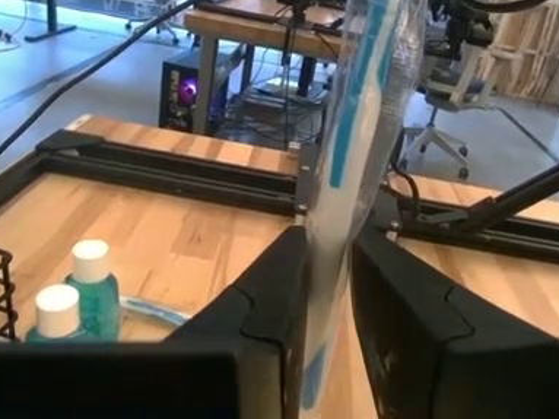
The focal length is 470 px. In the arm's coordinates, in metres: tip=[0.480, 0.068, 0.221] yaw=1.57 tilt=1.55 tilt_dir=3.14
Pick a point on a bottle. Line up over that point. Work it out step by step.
Bottle: pixel (92, 279)
Going straight down, the gripper lands at: (332, 243)
Offset right in the image ~ -0.117 m
Offset up in the image ~ 0.161 m, ignoring height (the point only appears below the landing spot because of the viewpoint)
Image right, in the arm's axes = (cos(yaw), sin(yaw)) = (cos(1.57), sin(1.57)) = (0.001, 1.000)
Image up, in the arm's axes = (-sin(yaw), cos(yaw)) = (-1.000, 0.001)
Move = offset right * image right + offset up * image up = -0.117 * (0.001, 1.000) + 0.161 * (-1.000, 0.001) = (-0.161, -0.117) m
New position = tip + move = (0.480, 0.068) + (-0.161, -0.117) = (0.319, -0.049) m
Length of the move = sqrt((-0.161)**2 + (-0.117)**2) = 0.199 m
Lined up to begin with (within 0.02 m)? 0.199 >= 0.02, so no
